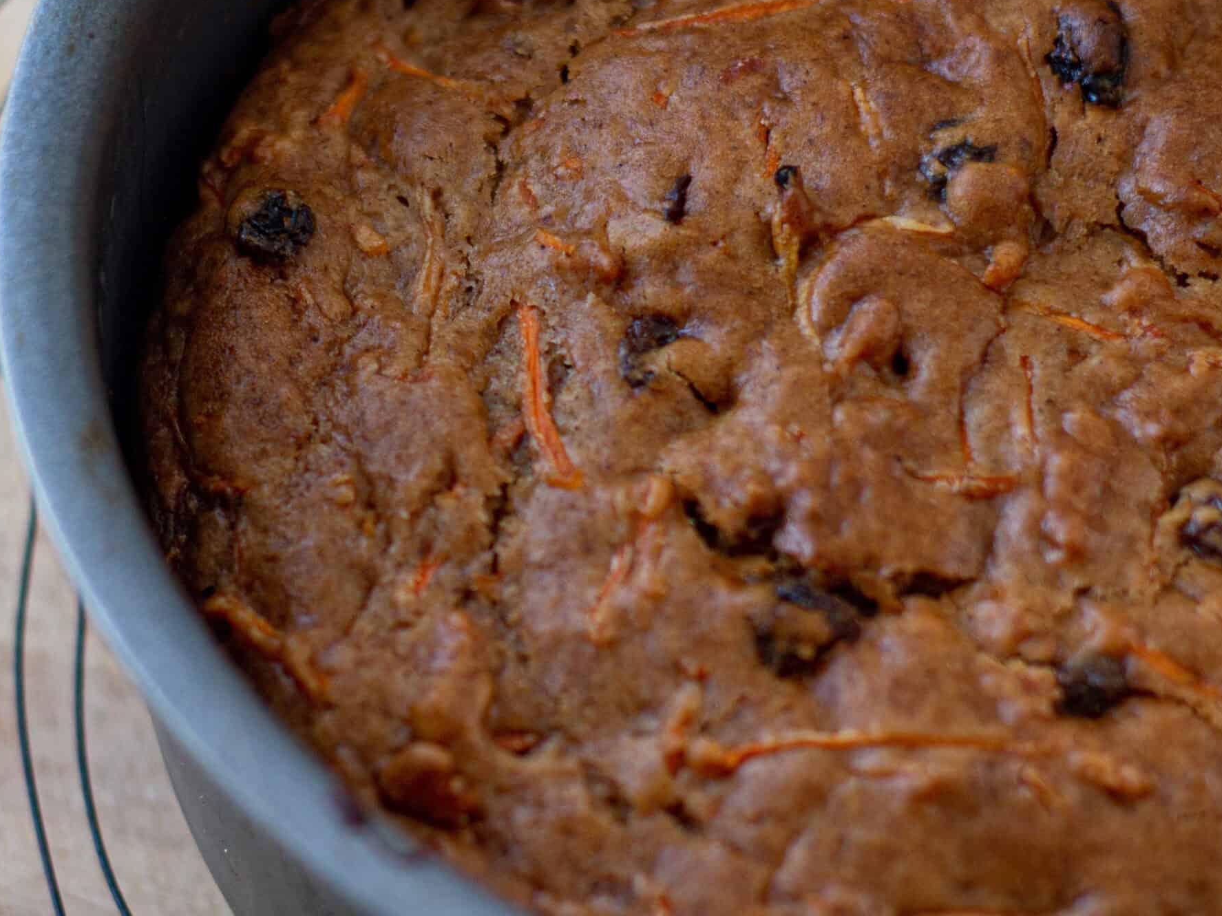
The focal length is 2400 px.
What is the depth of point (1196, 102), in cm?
29.0
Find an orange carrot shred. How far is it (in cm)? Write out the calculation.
Position in the image: (834, 742)
Endpoints: (686, 753), (1024, 746)
Apparent span = √((1024 − 686)² + (753 − 746)²) = 338 px
True span ≈ 3.5 cm
Depth = focal length × true span ÷ apparent span = 2400 × 3.5 ÷ 338 = 24.9 cm
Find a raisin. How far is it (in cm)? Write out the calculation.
Position in the image: (803, 627)
Endpoints: (759, 656), (847, 601)
Apparent span = √((847 − 759)² + (656 − 601)²) = 104 px
True span ≈ 1.1 cm
Depth = focal length × true span ÷ apparent span = 2400 × 1.1 ÷ 104 = 25.4 cm
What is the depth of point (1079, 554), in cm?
26.2
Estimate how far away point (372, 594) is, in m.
0.266
